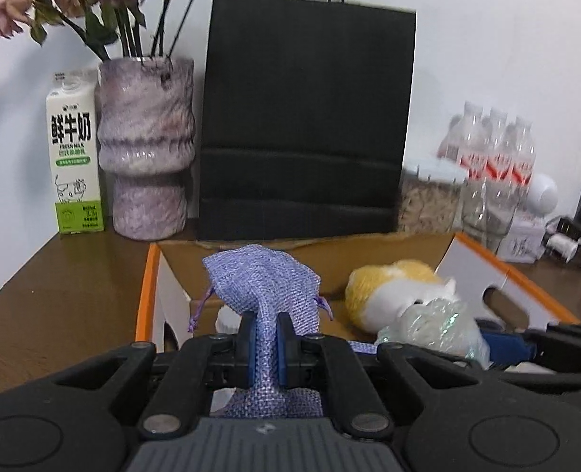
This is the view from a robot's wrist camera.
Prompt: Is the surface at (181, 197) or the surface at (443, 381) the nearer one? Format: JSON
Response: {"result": "surface at (443, 381)"}

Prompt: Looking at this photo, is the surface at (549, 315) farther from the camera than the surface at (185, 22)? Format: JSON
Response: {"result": false}

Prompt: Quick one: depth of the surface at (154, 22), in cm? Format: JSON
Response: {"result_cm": 42.4}

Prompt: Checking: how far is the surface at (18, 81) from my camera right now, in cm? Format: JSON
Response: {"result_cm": 43.0}

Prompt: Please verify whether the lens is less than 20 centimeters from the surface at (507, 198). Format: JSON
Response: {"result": false}

